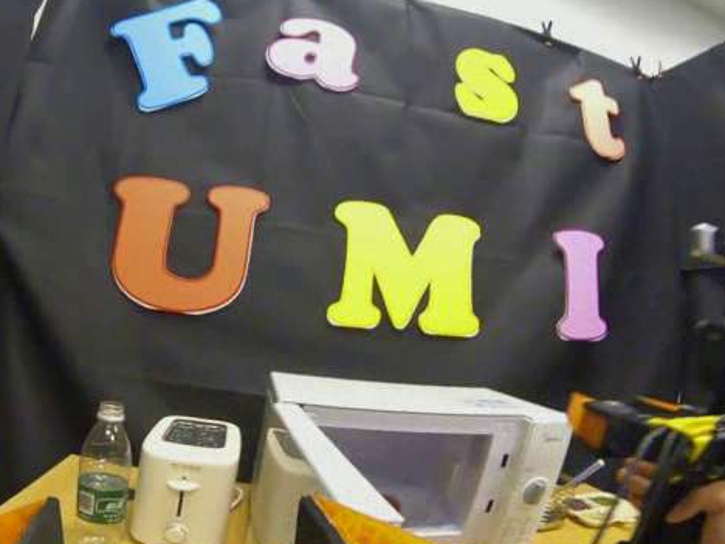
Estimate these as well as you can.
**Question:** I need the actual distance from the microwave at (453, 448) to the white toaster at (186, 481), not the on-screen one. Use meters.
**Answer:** 0.376 meters.

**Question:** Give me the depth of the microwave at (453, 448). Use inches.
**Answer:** 26.3 inches.

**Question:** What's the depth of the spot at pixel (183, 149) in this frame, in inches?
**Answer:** 36.8 inches.

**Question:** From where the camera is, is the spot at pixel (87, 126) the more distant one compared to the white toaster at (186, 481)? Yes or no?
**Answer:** Yes.

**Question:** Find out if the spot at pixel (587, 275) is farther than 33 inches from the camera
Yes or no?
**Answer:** Yes.

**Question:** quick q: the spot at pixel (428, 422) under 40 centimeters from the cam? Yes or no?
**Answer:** No.

